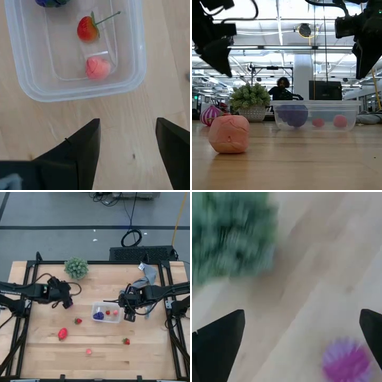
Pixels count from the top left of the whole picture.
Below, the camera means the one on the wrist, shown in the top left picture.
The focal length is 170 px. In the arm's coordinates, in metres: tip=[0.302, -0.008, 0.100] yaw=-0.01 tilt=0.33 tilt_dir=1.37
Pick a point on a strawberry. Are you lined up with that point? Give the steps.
Strawberry: at (88, 28)
Going straight down, the gripper lands at: (114, 107)
Gap right in the image ≈ -0.030 m
Gap up in the image ≈ 0.090 m
Image right, in the arm's axes = (cos(yaw), sin(yaw)) = (cos(-0.01), sin(-0.01)) = (1.000, -0.010)
Image up, in the arm's axes = (-sin(yaw), cos(yaw)) = (0.010, 1.000)
Move = gap right * image right + gap up * image up = -0.030 * (1.000, -0.010) + 0.090 * (0.010, 1.000) = (-0.029, 0.090) m
Target = tip + move = (0.302, -0.008) + (-0.029, 0.090) = (0.273, 0.082) m
Distance to move = sqrt((-0.029)^2 + 0.090^2) = 0.095 m
Lined up (within 0.02 m)? 0.095 >= 0.02, so no
